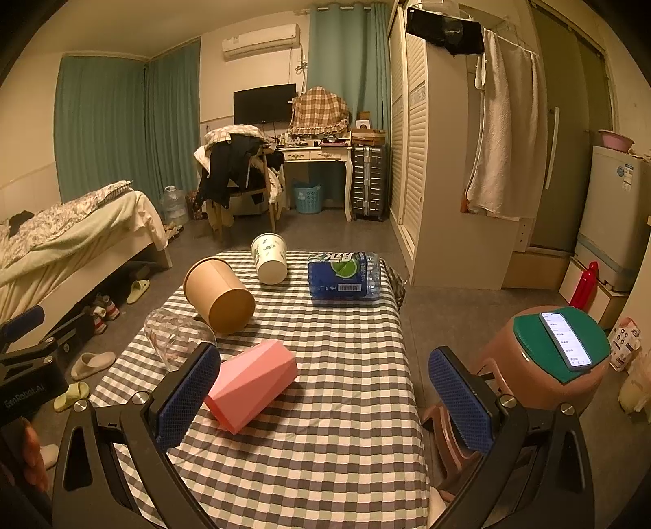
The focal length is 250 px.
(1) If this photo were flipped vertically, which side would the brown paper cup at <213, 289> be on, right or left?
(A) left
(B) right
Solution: A
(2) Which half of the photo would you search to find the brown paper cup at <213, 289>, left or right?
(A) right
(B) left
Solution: B
